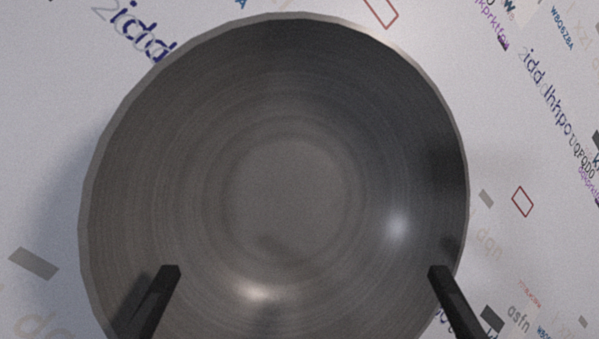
Input: What is the Euclidean distance between the surface at <226, 236> and the bowl at <277, 191> (centimetres)? Just the number.
Output: 4.2
Input: Order the surface at <593, 39> and the bowl at <277, 191> by distance to the camera: which is closest?
Output: bowl at <277, 191>
Input: I'd like the distance from the camera to the surface at <310, 270>. Measure in centimetres. Just the number.
Output: 18.5
Input: I want to know how far the surface at <299, 303> is from the camera. Measure in centimetres. Just the number.
Output: 17.4
